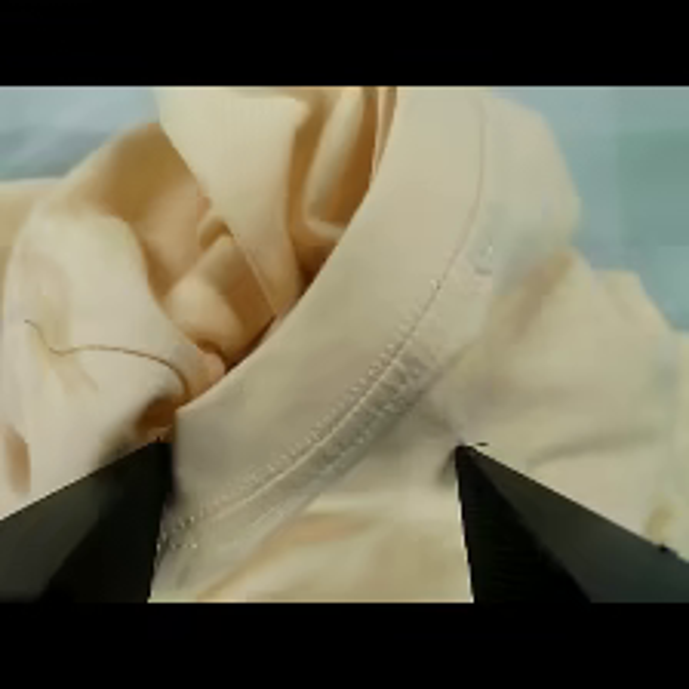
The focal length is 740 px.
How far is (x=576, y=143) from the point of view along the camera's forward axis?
25.1 centimetres

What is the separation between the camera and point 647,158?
9.87 inches

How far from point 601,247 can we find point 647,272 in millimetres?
17

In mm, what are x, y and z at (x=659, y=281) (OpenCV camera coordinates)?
(114, -25, 248)

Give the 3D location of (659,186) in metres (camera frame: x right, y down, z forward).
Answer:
(0.115, -0.058, 0.250)

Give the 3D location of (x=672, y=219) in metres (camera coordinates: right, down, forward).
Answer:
(0.118, -0.046, 0.249)

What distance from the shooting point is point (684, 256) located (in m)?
0.248

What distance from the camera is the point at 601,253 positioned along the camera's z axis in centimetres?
24.9

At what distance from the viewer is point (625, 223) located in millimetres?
249

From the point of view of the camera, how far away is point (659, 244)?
0.249m

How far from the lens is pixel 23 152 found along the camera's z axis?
0.816ft

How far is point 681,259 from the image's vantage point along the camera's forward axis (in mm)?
248

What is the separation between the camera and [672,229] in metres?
0.249
